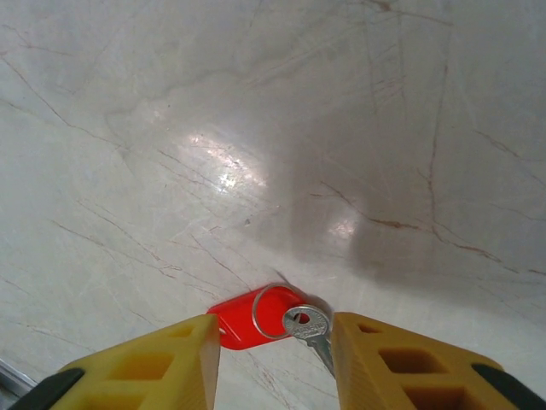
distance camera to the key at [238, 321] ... 12.6 centimetres
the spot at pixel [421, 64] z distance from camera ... 7.5 centimetres
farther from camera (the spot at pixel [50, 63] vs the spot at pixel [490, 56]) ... The spot at pixel [50, 63]
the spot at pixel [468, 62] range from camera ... 7.2 centimetres
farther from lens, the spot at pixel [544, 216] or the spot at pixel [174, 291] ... The spot at pixel [174, 291]
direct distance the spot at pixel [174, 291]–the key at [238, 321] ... 3.1 centimetres
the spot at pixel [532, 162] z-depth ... 7.6 centimetres
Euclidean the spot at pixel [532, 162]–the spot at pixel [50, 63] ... 13.9 centimetres
